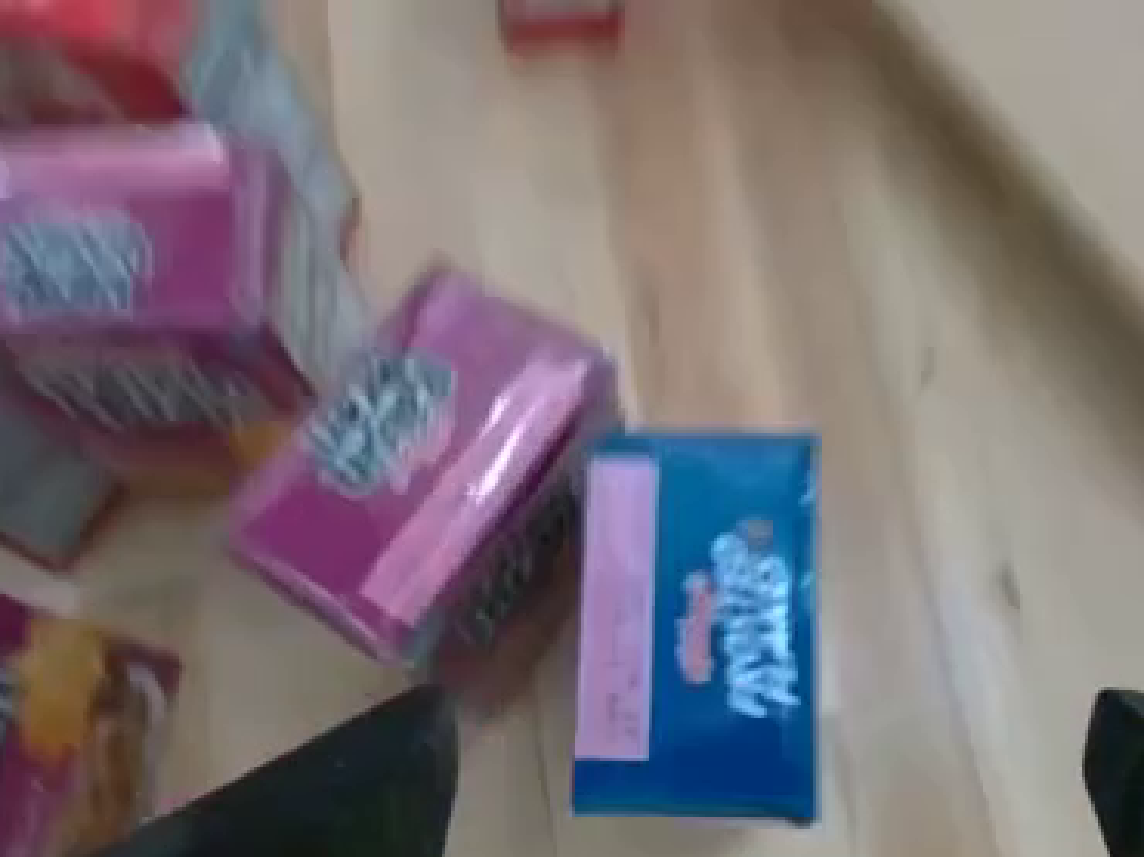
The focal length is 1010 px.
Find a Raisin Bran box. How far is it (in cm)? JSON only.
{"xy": [697, 629], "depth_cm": 18.1}
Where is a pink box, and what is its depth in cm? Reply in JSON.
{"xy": [409, 512], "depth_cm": 17.4}
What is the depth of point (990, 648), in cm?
29.0
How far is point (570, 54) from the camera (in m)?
0.340
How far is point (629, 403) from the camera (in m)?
0.306
